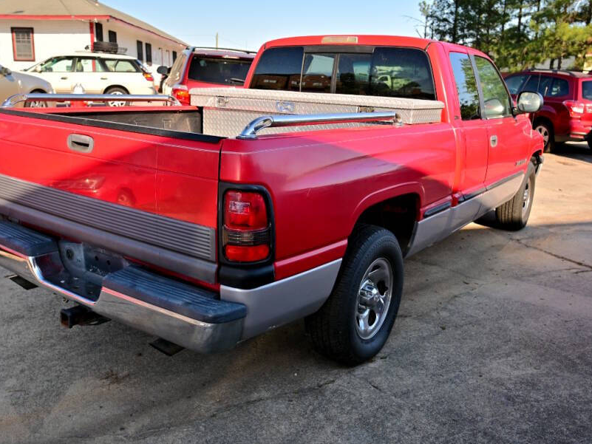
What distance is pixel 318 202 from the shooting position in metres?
2.62

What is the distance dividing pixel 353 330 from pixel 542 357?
1301 millimetres

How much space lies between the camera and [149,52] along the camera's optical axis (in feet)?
126

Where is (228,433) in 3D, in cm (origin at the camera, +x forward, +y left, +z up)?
(267, 32, -100)

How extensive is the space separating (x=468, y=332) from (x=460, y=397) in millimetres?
852

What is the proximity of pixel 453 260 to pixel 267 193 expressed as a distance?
134 inches

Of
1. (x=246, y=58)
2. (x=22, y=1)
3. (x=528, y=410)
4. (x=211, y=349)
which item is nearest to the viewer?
(x=211, y=349)

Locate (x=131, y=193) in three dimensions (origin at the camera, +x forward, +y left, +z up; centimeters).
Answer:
(259, 77, 13)

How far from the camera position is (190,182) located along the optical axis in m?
2.37

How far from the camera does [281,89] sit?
188 inches

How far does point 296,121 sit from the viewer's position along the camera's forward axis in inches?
102

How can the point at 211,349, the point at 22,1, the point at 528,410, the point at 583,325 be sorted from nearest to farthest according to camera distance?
the point at 211,349, the point at 528,410, the point at 583,325, the point at 22,1

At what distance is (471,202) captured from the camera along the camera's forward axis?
4433mm

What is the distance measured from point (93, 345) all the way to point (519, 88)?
12.3m

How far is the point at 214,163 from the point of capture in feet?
7.54

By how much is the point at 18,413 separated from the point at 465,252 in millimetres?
4209

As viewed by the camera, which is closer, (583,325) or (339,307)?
(339,307)

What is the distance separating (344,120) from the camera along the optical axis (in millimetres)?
2908

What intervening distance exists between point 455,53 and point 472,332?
2.13m

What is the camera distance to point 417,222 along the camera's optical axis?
3597 millimetres

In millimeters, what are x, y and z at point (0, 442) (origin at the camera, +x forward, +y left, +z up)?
(2536, 1339, -999)

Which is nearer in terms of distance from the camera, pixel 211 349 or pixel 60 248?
pixel 211 349

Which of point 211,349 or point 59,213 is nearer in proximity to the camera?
point 211,349
